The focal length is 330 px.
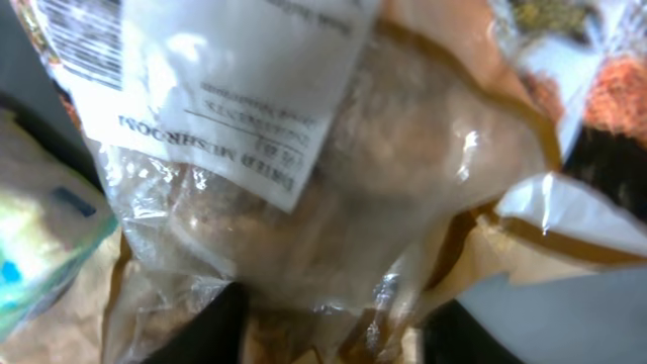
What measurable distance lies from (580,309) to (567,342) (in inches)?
0.52

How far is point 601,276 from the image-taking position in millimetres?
95

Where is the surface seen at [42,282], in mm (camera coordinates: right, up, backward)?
(-76, -27, -87)

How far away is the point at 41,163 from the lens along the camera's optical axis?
0.311 ft

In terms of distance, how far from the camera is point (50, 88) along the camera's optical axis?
0.301ft

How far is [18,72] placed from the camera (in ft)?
0.295

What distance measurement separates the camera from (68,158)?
0.101 metres

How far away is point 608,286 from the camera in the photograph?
9.5 cm

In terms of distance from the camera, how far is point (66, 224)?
8.8 cm

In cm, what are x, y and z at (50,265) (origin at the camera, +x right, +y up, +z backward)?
(-7.3, -2.2, -8.6)

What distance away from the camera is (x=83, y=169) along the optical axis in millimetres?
101

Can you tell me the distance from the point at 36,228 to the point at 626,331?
17.0 centimetres

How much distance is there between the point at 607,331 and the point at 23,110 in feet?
0.618
